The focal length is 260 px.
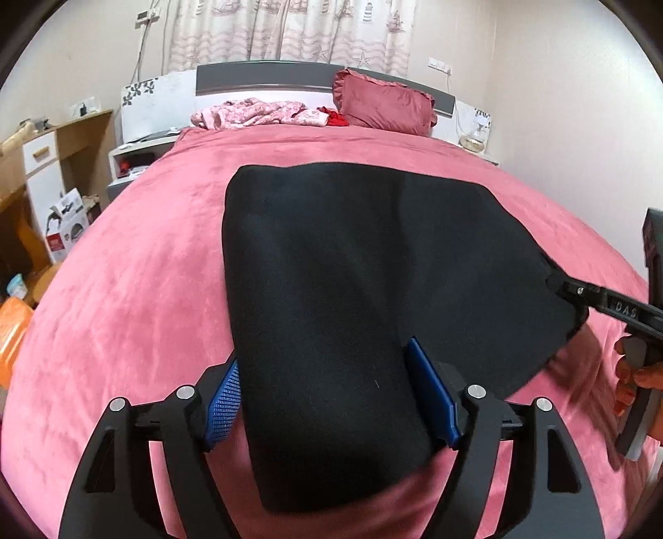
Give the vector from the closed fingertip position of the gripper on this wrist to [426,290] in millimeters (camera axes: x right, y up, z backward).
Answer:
(52, 27, -5)

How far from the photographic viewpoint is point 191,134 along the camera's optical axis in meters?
0.84

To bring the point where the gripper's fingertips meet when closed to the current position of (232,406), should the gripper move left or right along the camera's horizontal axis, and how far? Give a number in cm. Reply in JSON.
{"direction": "left", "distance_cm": 3.7}

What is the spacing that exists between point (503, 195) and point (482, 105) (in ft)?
5.90

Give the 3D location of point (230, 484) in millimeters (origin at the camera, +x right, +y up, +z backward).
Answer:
(-50, -101, -86)

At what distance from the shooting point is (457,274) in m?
0.15

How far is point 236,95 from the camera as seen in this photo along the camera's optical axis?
1147 millimetres

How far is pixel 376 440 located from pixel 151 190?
0.48m

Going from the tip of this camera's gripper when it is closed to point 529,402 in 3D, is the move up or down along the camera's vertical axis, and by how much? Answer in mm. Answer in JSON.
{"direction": "down", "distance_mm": 62}

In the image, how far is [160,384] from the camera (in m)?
0.12

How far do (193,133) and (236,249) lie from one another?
1.10m

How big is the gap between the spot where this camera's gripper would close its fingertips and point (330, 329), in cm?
2.7

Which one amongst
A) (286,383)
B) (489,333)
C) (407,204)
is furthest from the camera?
(407,204)

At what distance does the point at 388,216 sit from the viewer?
6.94 inches

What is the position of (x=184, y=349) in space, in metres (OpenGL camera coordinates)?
(-0.099, -0.049, -0.145)

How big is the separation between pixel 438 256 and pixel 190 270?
202 mm

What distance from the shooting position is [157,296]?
17.6 centimetres

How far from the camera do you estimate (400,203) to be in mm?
190

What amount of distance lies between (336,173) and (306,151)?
43.0cm

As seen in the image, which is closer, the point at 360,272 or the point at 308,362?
the point at 308,362

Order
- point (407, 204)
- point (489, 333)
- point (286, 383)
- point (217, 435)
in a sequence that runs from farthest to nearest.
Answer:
point (407, 204) → point (489, 333) → point (286, 383) → point (217, 435)

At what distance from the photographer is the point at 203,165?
17.74 inches

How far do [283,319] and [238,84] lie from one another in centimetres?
161.4

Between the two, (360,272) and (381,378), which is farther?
(360,272)

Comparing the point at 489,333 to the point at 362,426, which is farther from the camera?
the point at 489,333

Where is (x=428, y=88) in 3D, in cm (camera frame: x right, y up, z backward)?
(69.8, 136.5, -139.0)

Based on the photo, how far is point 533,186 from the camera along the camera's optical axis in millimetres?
1418
